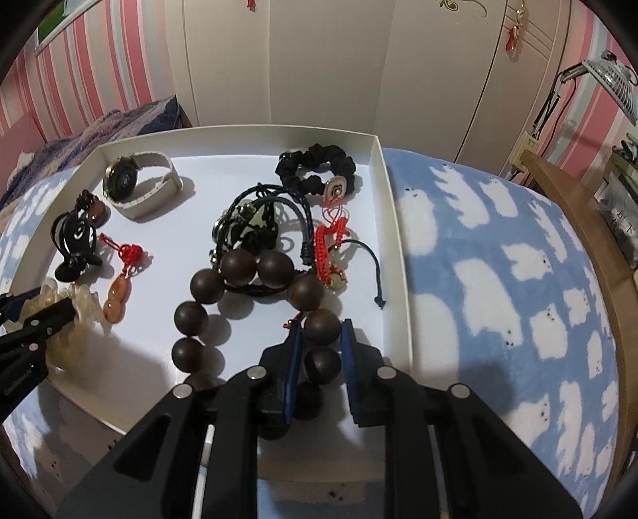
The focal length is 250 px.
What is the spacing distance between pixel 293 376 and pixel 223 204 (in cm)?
14.5

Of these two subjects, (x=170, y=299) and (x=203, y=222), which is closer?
(x=170, y=299)

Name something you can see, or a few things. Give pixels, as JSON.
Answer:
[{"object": "dark wooden bead bracelet", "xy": [239, 280]}, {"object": "black scrunchie", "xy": [319, 172]}, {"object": "wooden shelf", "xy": [578, 224]}]

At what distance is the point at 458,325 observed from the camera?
0.14 metres

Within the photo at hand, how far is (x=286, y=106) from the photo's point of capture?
781 mm

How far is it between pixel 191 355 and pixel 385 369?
90mm

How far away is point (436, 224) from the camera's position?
18.3 centimetres

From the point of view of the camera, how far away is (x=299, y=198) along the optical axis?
0.16 m

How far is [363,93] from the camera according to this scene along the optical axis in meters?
0.73

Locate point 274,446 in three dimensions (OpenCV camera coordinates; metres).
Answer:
(-0.022, 0.092, 0.096)

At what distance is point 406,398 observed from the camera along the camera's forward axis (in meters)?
0.06

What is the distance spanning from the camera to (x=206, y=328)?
0.13 m

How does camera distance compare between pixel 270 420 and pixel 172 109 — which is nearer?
pixel 270 420

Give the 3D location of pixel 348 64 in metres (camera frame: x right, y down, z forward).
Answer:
(0.097, -0.674, 0.638)

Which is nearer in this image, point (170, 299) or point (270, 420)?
point (270, 420)

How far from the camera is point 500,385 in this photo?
0.12 m

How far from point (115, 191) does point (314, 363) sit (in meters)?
0.21

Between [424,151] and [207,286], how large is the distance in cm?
106.0
